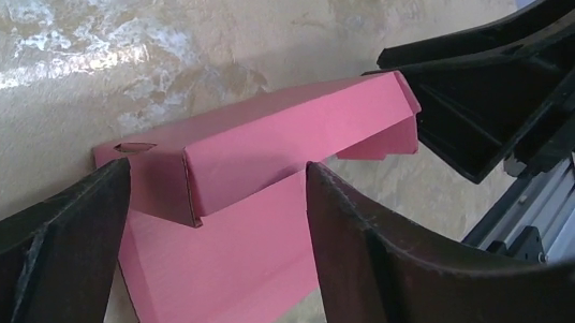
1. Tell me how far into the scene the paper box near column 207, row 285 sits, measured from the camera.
21.7 centimeters
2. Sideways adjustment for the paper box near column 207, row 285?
0.9 centimeters left
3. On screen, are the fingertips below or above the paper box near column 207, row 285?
above
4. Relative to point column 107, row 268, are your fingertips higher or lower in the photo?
higher
